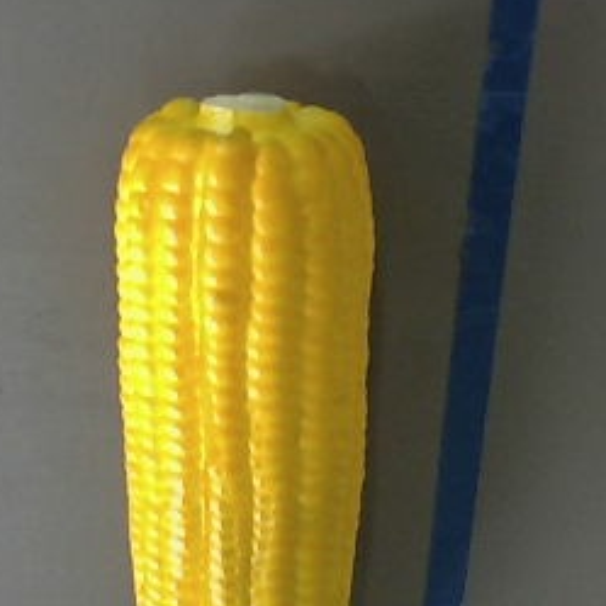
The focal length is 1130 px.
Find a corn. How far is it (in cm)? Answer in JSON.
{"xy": [247, 212], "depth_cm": 19.9}
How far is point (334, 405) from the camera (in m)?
0.214
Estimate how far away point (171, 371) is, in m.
0.211
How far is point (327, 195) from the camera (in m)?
0.202
